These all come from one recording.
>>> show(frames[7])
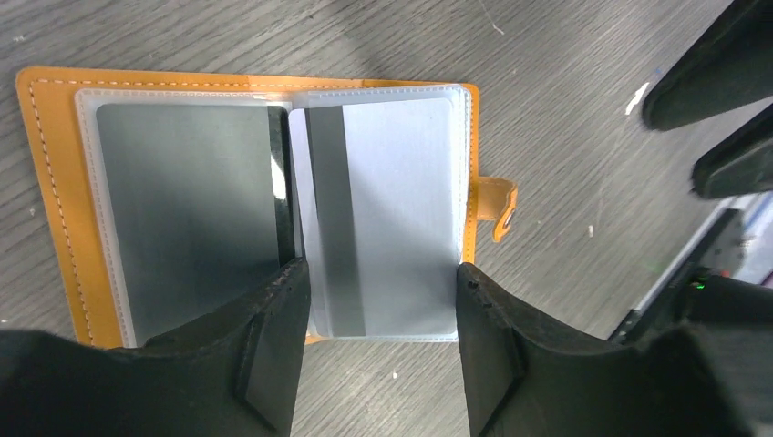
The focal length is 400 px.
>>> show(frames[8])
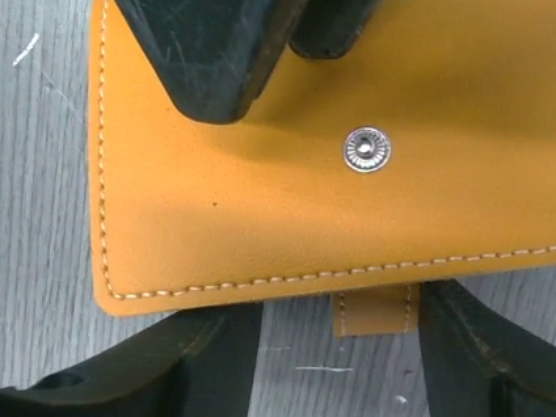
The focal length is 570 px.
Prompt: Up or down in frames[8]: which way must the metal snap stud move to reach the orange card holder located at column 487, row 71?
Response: up

